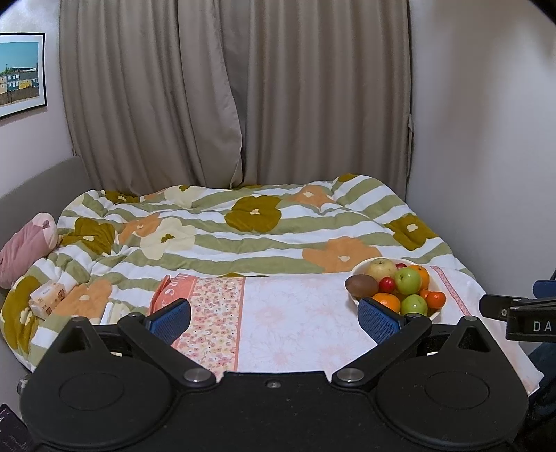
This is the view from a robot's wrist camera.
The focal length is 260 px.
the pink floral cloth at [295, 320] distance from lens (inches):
18
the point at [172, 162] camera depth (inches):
54
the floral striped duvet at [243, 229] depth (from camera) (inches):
42
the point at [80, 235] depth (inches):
38
